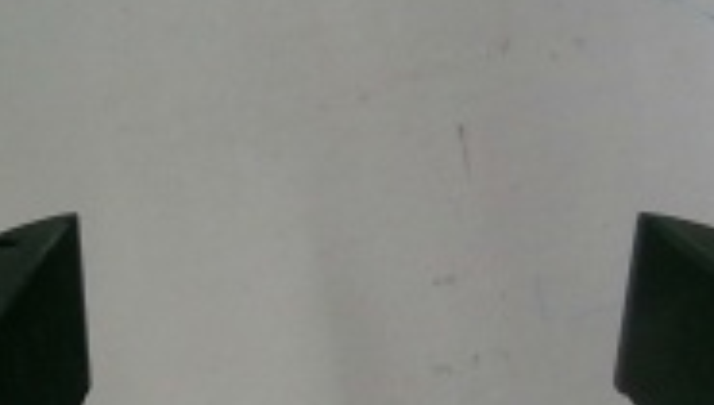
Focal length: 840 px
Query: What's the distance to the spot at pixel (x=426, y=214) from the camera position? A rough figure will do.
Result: It's about 25 centimeters away.
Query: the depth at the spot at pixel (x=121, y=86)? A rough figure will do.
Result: 23 centimeters, roughly.
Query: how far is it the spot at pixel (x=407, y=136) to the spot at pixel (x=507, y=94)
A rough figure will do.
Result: Estimated: 3 centimeters.
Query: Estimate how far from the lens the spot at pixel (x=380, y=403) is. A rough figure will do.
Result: It's roughly 26 centimeters from the lens.
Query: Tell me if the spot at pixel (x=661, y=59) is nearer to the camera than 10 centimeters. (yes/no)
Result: No
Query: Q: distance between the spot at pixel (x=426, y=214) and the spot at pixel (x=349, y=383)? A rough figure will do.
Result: 6 centimeters
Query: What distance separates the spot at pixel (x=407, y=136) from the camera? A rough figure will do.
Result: The camera is 25 centimeters from the spot at pixel (x=407, y=136).
